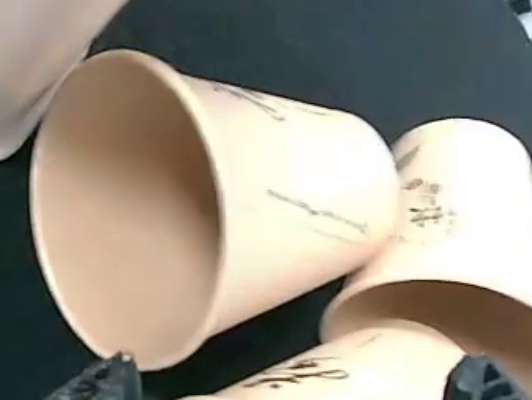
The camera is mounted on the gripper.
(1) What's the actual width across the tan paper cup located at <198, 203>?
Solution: 9 cm
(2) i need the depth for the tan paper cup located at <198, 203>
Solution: 22 cm
